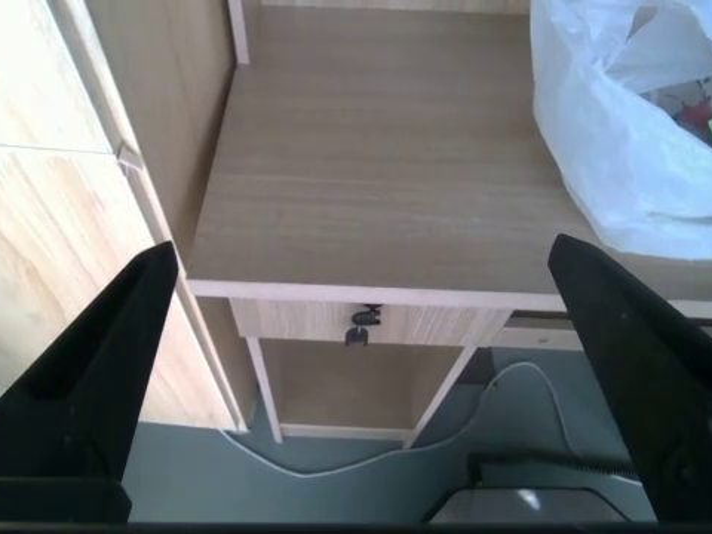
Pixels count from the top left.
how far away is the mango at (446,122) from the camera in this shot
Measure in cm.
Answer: Not in the image.
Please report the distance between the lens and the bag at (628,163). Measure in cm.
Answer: Approximately 41.5 cm.
